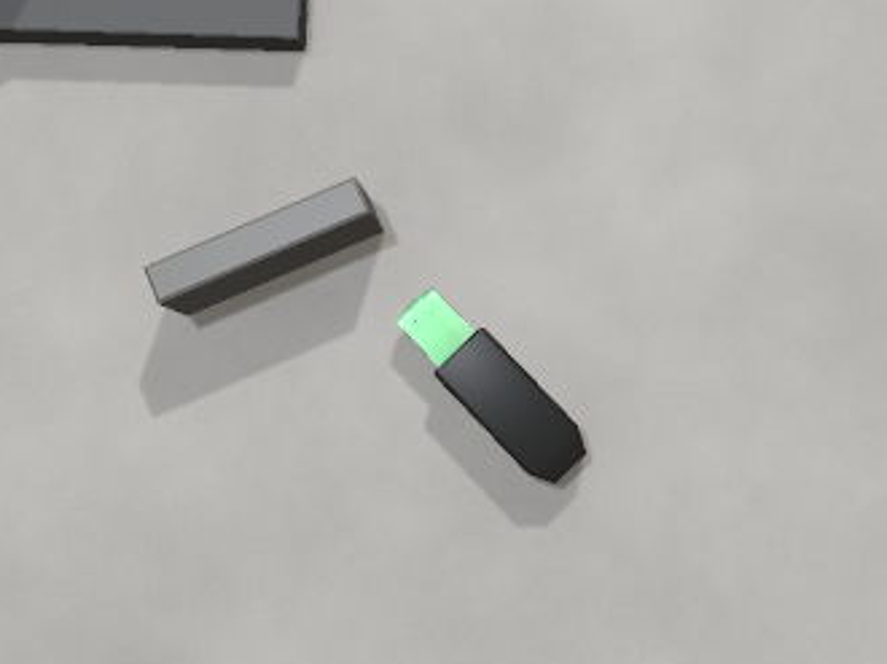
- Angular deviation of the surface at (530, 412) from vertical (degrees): 90
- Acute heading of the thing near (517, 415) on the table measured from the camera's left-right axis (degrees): 47
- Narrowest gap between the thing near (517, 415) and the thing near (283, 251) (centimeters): 1.9
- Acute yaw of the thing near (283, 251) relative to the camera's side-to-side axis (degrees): 23
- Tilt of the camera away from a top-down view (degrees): 7
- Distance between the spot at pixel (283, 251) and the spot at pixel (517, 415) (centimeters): 6.4
